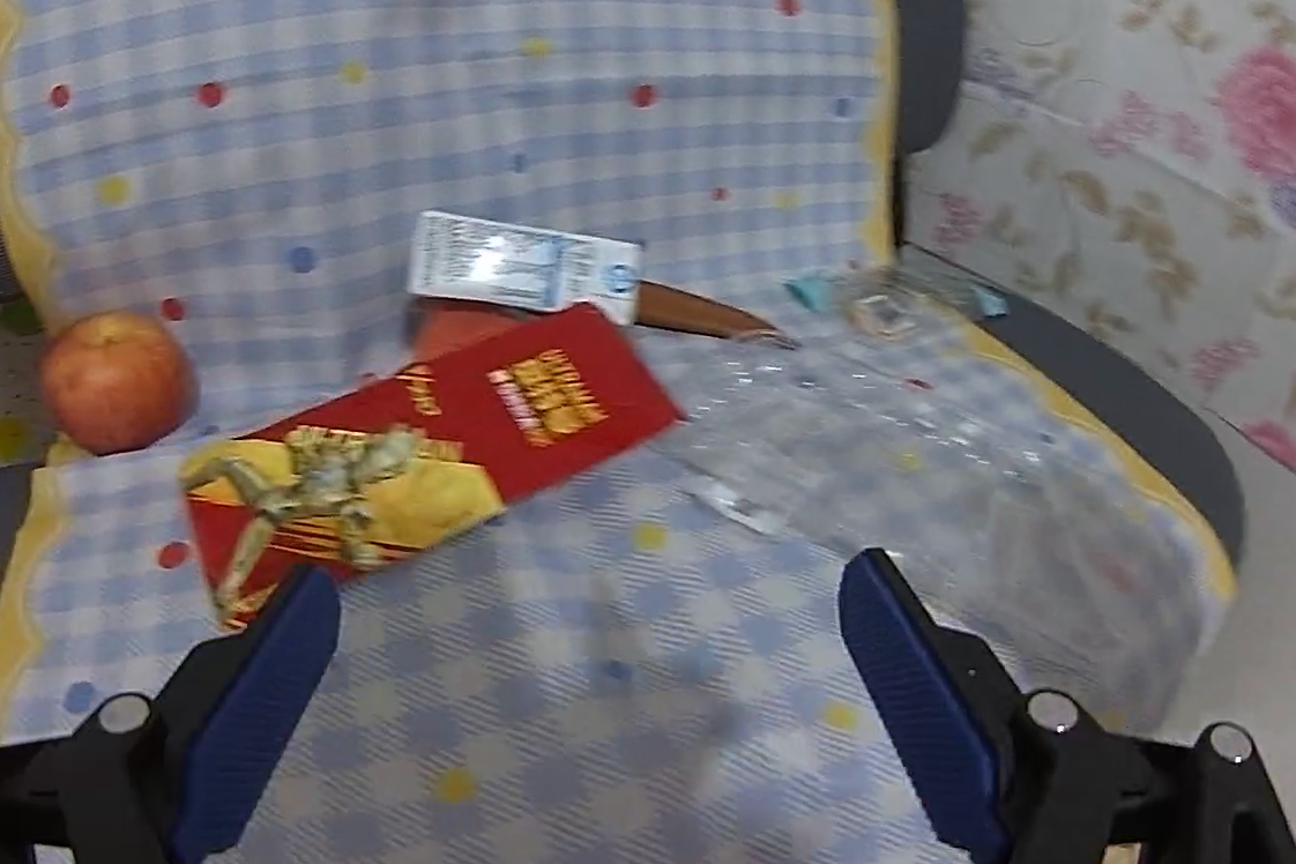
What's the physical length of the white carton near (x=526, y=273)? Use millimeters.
It measures roughly 110 mm.
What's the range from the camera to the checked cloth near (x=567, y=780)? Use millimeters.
Close to 184 mm.
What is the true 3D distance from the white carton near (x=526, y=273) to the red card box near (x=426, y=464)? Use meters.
Roughly 0.105 m.
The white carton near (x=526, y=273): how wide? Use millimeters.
My estimate is 41 mm.
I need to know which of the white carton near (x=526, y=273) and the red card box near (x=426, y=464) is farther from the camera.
The white carton is deeper.
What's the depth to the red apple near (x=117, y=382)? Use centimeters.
About 29.4 cm from the camera.
